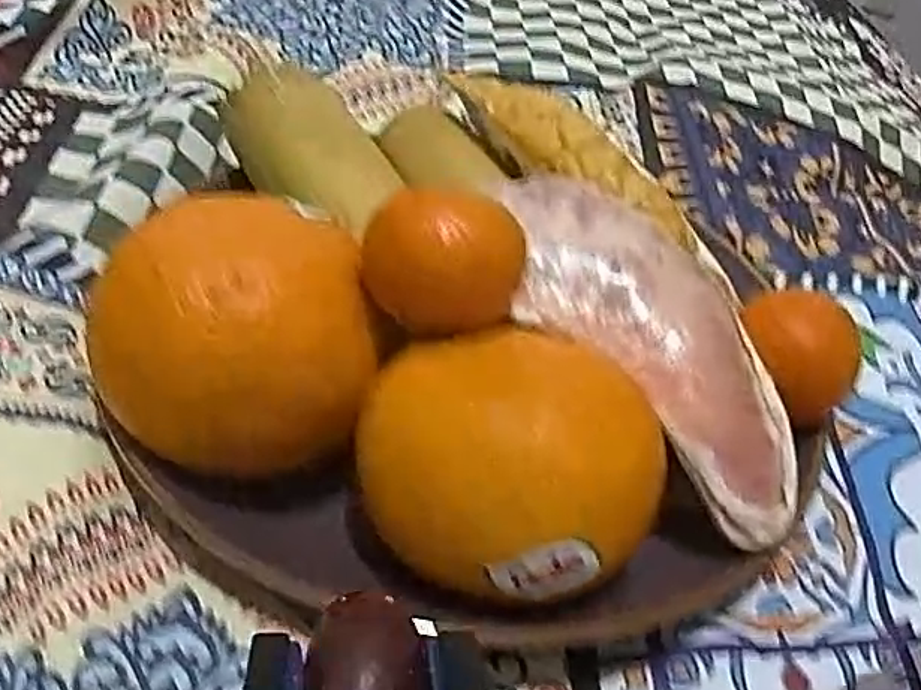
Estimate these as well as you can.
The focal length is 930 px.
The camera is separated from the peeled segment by 19.9 cm.
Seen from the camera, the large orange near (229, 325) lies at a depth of 17.5 cm.
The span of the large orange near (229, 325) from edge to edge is 5.8 cm.
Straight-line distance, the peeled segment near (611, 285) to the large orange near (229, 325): 8.5 cm.
